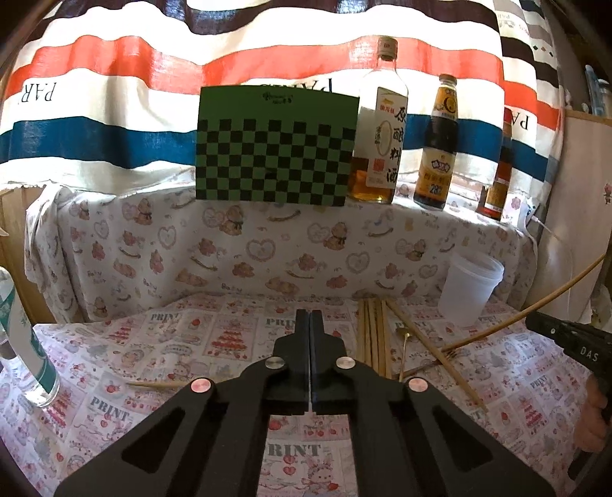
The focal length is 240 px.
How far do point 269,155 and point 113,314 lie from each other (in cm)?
37.1

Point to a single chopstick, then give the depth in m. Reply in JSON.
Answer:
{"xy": [157, 384], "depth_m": 0.172}

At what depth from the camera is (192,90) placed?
0.810 feet

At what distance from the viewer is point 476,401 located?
0.17m

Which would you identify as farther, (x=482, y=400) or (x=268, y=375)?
(x=482, y=400)

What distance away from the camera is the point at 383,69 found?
23.4 centimetres

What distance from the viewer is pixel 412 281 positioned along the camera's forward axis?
35.4 cm

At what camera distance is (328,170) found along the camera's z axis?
0.25 meters

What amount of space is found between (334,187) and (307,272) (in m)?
0.12

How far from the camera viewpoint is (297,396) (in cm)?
6.8

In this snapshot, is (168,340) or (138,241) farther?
(138,241)

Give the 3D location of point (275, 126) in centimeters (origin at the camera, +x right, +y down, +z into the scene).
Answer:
(-3.1, -13.4, 21.7)

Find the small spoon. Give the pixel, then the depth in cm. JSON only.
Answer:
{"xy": [405, 344], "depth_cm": 26.3}

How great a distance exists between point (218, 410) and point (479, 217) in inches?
19.06

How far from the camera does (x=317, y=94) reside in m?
0.20

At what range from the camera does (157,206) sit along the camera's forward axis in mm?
261

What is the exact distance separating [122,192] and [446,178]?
495mm

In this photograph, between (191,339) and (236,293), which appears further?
(236,293)

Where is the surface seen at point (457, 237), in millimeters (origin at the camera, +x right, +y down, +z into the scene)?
(253, -30, 330)
